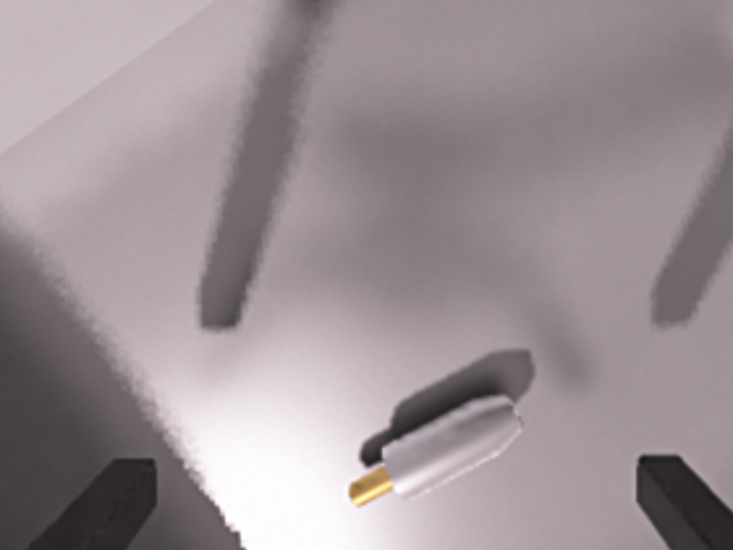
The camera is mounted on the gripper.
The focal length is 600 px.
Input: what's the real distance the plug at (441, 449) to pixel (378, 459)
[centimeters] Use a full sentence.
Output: From the plug at (441, 449) to pixel (378, 459) it is 2.0 centimetres.
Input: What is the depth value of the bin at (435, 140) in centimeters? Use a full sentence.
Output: The z-distance from the camera to the bin at (435, 140) is 12.6 centimetres.
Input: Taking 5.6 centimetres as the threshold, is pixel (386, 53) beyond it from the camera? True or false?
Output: True.
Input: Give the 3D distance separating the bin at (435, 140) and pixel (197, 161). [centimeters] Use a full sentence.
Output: The Euclidean distance from the bin at (435, 140) to pixel (197, 161) measures 5.1 centimetres.
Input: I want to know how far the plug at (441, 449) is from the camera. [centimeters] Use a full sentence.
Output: The plug at (441, 449) has a depth from the camera of 13.0 centimetres.
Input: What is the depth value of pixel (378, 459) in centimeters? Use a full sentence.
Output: The image puts pixel (378, 459) at a depth of 14.3 centimetres.
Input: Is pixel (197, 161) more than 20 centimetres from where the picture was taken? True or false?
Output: False.
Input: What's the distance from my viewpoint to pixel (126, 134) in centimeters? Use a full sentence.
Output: The range from the camera to pixel (126, 134) is 12.9 centimetres.
